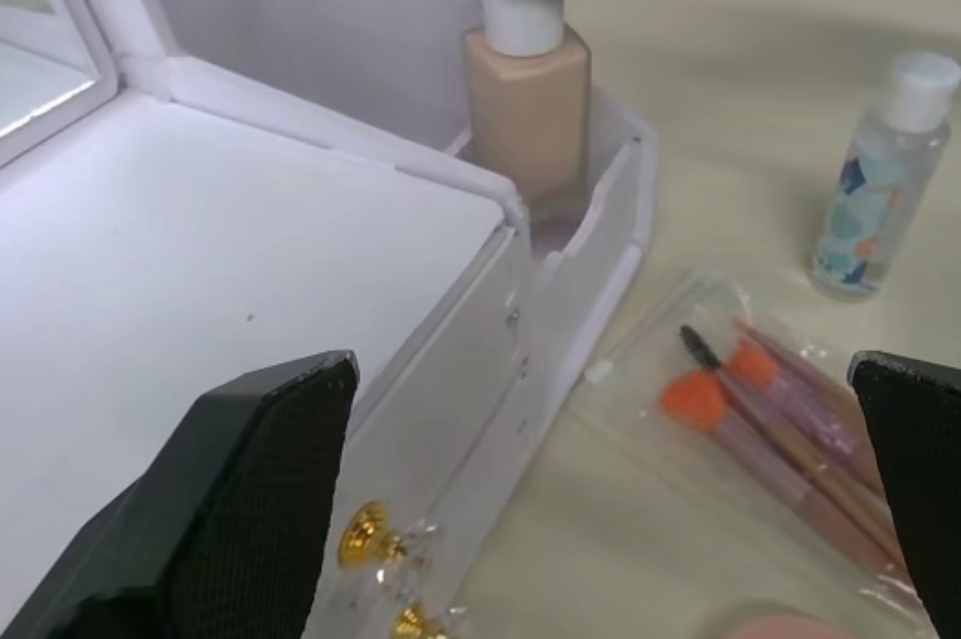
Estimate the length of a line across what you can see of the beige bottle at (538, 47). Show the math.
Real span ≈ 3.9 cm
Edge pixels: (463, 47), (587, 47)
Span in pixels = 587 − 463 = 124 px
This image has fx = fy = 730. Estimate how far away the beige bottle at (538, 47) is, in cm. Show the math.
Distance = focal length × real span / span in pixels = 730 × 3.9 / 124 = 23.0 cm
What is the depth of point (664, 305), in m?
0.303
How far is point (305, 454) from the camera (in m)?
0.082
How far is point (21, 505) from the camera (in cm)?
11.6
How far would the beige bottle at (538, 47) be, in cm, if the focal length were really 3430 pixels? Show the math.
Distance = focal length × real span / span in pixels = 3430 × 3.9 / 124 = 107.9 cm
